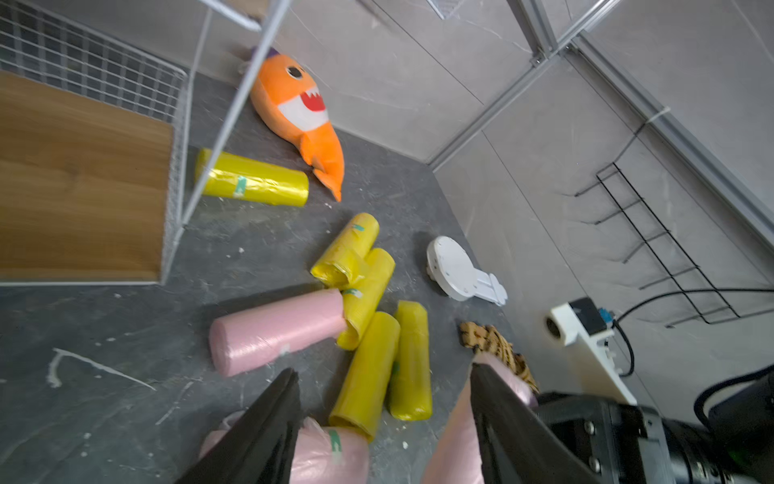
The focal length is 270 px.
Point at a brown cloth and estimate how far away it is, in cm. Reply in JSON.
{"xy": [482, 338], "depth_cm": 53.3}
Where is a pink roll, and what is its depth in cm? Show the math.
Pixel: (272, 330)
Edge pixels: (269, 304), (285, 353)
Span in pixels = sqrt((285 - 269)^2 + (353 - 304)^2) = 52 px
Real span ≈ 4.8 cm
Distance from the camera = focal length * real span / span in pixels = 270 * 4.8 / 52 = 24.9 cm
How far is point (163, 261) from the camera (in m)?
0.251
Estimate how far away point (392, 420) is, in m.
0.341
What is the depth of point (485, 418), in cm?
8.5
